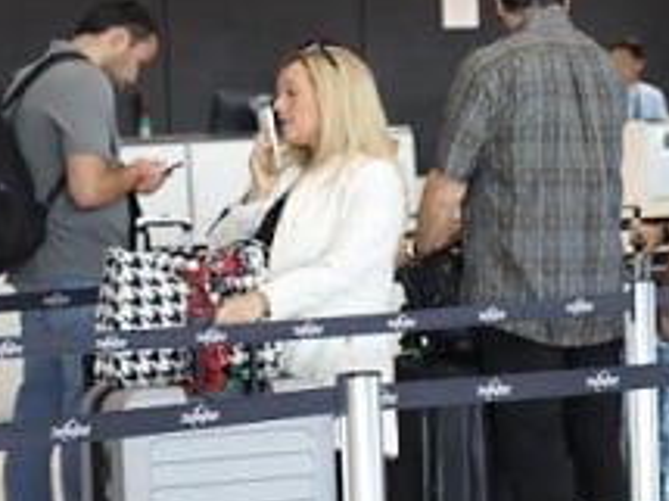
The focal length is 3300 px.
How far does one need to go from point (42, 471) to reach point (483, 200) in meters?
1.88

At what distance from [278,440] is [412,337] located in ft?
4.35

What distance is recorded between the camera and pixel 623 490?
722 cm

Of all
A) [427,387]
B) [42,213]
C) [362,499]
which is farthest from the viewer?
[42,213]

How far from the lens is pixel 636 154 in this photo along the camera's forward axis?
12372 millimetres

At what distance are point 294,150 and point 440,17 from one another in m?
7.07

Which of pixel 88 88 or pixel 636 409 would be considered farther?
pixel 88 88

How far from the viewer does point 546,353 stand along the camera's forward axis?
7057mm

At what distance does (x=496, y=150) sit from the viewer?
23.3ft

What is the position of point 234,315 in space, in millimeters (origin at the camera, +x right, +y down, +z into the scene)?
(-210, 138, 7013)

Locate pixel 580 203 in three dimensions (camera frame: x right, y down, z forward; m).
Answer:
(0.53, -0.10, 7.13)

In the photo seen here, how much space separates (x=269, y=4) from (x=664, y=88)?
76.3 inches

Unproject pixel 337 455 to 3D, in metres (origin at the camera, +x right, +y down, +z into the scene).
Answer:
(0.01, 0.44, 7.16)

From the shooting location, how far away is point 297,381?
7090 millimetres

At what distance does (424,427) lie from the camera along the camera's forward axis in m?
7.29

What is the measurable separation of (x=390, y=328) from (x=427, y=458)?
481 mm

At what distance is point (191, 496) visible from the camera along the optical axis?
22.6 feet

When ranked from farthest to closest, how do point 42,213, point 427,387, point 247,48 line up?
point 247,48 → point 42,213 → point 427,387

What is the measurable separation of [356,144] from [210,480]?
78 centimetres

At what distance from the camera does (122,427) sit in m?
5.78

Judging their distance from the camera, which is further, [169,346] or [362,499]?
[169,346]

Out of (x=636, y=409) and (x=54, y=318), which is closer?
(x=636, y=409)

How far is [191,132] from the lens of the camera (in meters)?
13.9
